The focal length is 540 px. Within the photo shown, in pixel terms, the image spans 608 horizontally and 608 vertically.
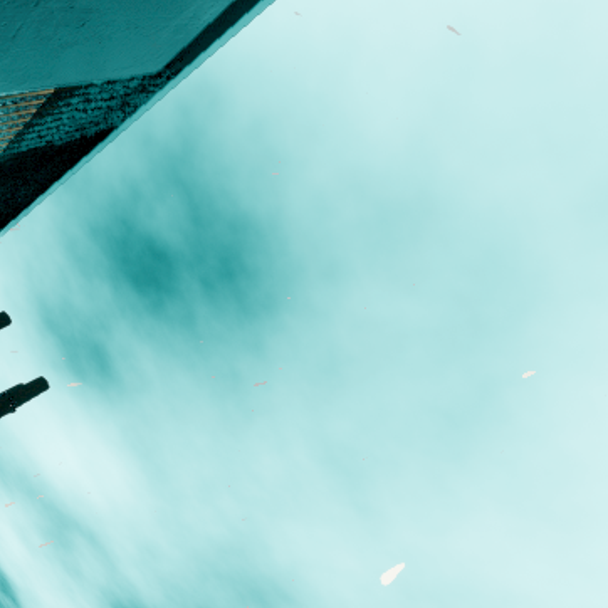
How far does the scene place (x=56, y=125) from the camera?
2.30 meters

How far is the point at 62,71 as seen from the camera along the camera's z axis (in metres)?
1.52

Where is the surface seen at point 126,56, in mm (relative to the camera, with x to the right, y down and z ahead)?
(-541, -730, 1647)

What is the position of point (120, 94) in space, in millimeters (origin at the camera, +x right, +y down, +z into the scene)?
(-701, -768, 2041)

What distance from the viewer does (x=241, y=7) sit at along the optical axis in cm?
166

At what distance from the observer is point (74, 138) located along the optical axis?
7.44 feet

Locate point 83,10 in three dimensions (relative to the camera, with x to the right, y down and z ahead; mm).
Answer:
(-520, -669, 1275)

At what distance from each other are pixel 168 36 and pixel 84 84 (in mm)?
639

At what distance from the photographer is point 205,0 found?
1565 mm

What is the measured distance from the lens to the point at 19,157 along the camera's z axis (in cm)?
252

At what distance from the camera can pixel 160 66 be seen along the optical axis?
187 centimetres

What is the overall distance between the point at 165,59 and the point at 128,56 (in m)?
0.20

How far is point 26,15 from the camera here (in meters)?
1.17

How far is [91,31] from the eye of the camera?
4.55 feet
